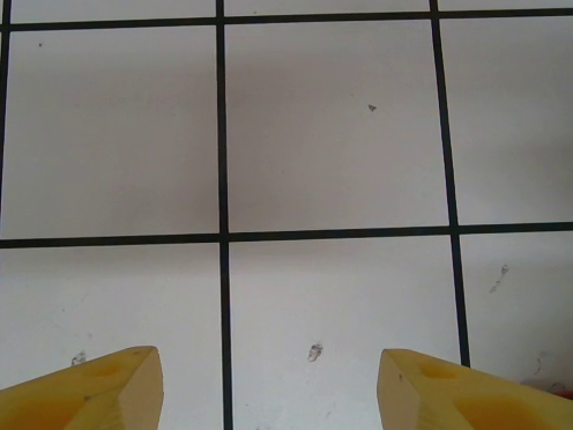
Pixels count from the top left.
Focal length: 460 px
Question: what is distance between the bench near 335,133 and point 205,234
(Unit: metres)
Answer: 0.073m.

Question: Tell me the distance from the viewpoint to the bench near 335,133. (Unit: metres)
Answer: 0.204m.

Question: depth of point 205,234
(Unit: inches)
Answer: 7.7in.

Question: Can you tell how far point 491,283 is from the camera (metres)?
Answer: 0.200m.

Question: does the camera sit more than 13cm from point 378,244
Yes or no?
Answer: Yes.

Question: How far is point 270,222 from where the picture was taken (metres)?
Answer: 0.198m.

